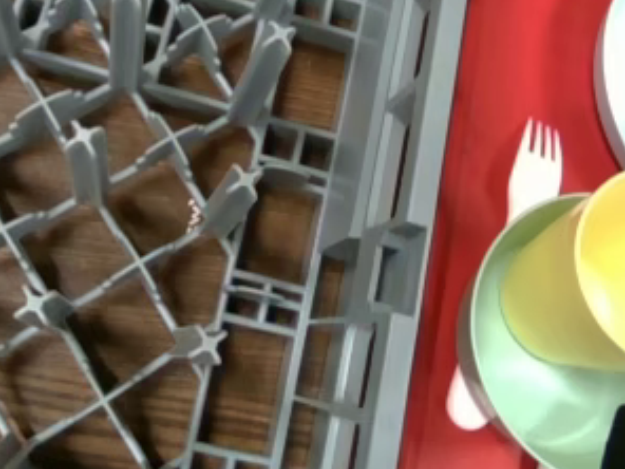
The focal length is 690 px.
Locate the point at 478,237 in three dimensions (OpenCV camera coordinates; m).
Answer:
(0.080, 0.001, 0.338)

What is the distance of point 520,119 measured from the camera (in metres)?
0.35

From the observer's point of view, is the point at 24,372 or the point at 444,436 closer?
the point at 24,372

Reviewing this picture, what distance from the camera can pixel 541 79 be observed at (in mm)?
363

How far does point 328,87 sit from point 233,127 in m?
0.05

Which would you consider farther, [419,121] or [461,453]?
[461,453]

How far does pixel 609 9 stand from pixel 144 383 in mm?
294

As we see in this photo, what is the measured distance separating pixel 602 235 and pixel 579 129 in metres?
0.08

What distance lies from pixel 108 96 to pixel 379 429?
18.0 cm

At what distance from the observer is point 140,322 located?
0.29 m

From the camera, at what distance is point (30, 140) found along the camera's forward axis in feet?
0.93

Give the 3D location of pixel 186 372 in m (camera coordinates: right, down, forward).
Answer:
(-0.053, 0.058, 0.289)

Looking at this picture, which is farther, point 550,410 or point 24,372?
point 550,410

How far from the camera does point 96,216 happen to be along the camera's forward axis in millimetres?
290

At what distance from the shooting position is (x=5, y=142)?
0.896 feet

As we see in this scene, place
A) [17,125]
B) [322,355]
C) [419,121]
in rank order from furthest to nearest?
[322,355], [17,125], [419,121]

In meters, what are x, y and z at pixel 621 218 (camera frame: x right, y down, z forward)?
(0.126, -0.007, 0.287)

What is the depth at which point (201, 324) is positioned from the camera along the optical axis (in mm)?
295

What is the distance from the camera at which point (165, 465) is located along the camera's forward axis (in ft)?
0.92

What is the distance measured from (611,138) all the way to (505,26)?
0.08 metres

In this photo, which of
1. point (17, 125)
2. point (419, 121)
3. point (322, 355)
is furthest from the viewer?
point (322, 355)

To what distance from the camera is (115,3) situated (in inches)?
8.57

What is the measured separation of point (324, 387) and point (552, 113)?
0.628ft
